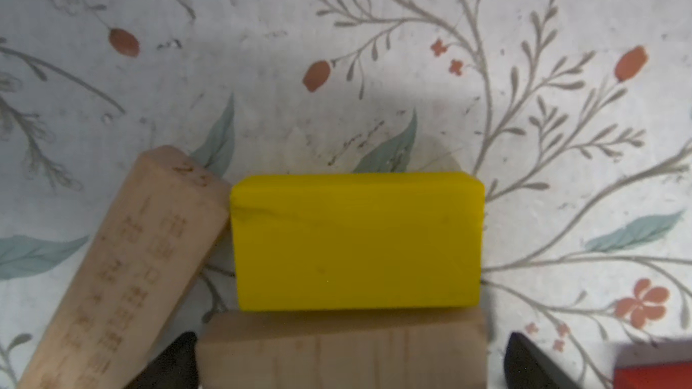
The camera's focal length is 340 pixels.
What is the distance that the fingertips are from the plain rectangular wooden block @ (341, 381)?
Close to 0.4 inches.
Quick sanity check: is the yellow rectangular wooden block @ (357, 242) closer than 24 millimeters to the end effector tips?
no
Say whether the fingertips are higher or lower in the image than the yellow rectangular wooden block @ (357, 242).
The fingertips are lower in the image.
